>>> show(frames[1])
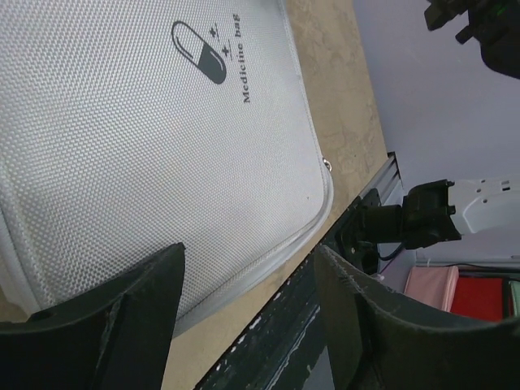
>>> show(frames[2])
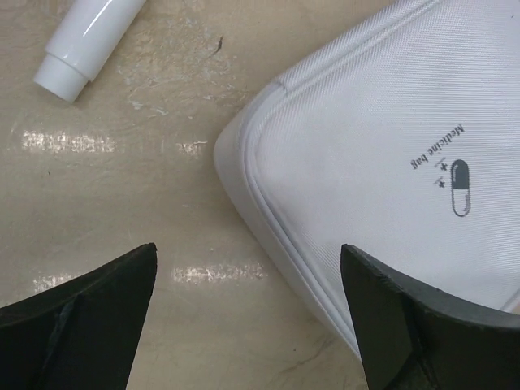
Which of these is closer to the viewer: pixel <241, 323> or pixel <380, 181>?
Pixel <380, 181>.
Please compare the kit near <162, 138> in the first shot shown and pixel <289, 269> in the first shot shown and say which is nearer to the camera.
The kit near <162, 138> in the first shot shown.
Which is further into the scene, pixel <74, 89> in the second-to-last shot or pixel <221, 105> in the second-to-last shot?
Pixel <221, 105> in the second-to-last shot.
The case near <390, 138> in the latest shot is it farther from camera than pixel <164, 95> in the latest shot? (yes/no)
No.
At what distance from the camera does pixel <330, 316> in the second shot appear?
About 197 mm.
